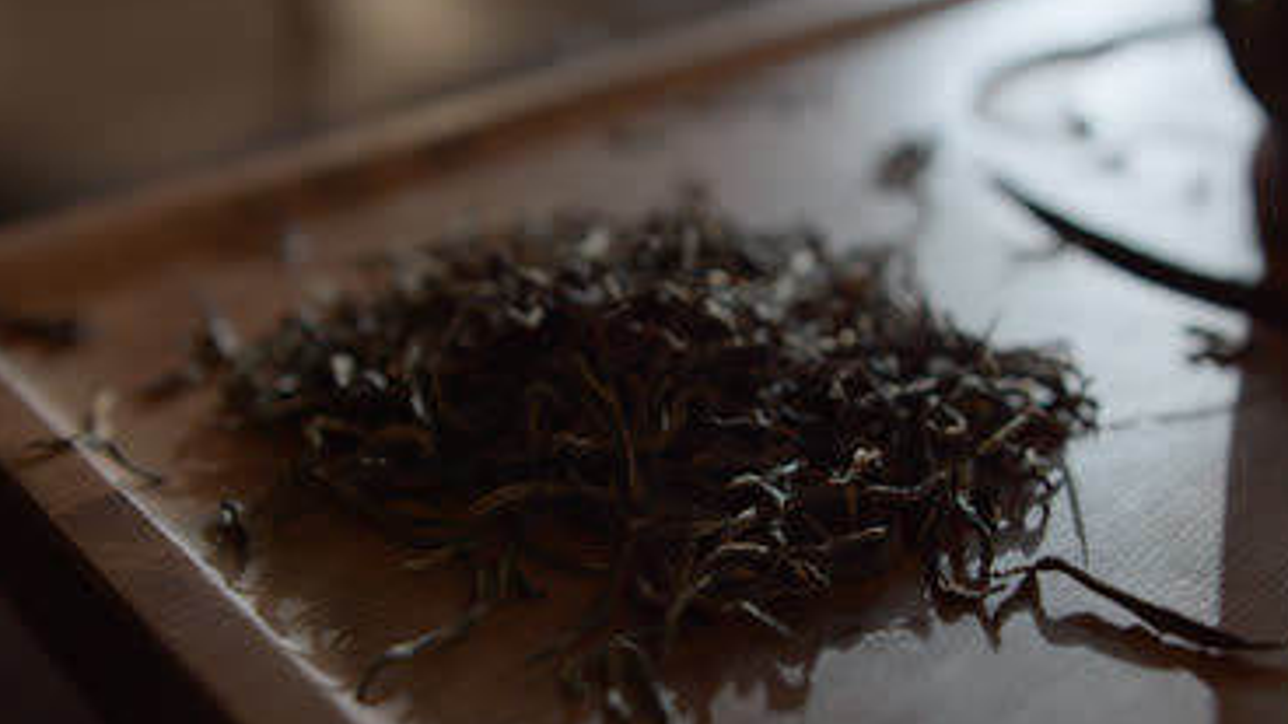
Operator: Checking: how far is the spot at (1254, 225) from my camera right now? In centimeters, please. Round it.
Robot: 26cm
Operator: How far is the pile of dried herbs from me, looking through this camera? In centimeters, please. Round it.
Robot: 20cm
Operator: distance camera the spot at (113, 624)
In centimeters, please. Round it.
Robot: 18cm
